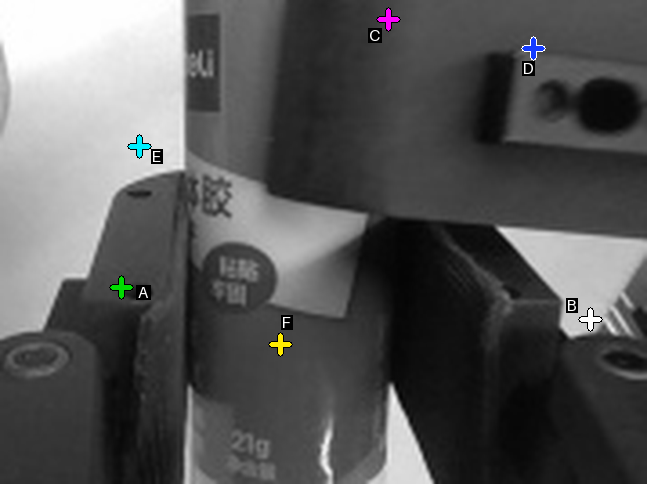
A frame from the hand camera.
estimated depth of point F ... 93 mm.
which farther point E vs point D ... Point E.
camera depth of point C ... 70 mm.
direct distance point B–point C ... 277 mm.
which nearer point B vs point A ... Point A.
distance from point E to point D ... 168 mm.
